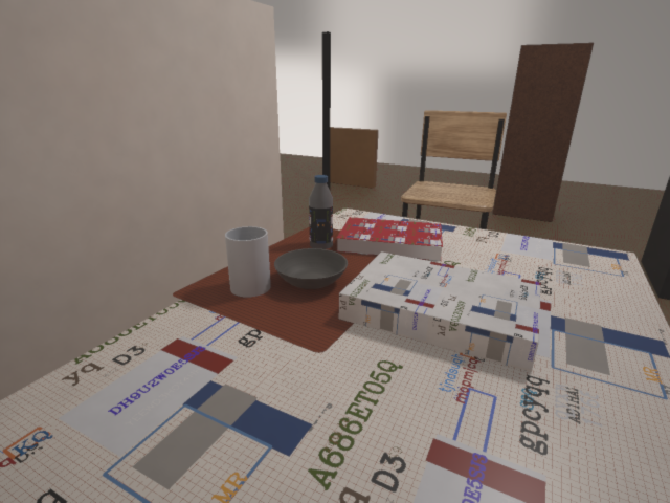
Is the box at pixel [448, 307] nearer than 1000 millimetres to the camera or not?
Yes
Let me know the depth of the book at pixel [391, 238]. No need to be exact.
The book at pixel [391, 238] appears at a camera distance of 921 millimetres.
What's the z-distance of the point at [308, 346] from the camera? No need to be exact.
In this image, the depth of the point at [308, 346] is roughly 593 millimetres.
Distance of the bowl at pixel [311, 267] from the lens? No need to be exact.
The depth of the bowl at pixel [311, 267] is 828 millimetres.
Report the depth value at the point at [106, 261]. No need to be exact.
The camera's distance to the point at [106, 261] comes out to 846 millimetres.
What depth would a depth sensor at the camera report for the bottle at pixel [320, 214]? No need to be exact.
From the lens, the bottle at pixel [320, 214] is about 912 millimetres away.
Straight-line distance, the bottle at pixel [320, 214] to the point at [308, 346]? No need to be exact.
The distance from the bottle at pixel [320, 214] to the point at [308, 346] is 392 millimetres.
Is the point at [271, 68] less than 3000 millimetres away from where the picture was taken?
Yes
